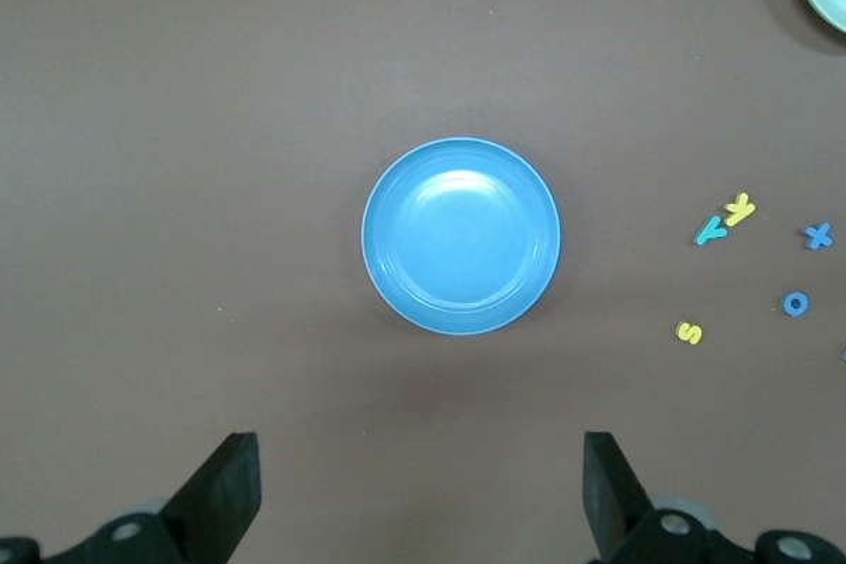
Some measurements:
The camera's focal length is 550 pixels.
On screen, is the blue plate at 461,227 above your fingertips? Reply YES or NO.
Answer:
YES.
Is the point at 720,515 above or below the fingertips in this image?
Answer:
Below.
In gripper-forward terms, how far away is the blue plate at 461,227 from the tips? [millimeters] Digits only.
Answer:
405
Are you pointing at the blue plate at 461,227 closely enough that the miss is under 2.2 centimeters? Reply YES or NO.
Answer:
NO.
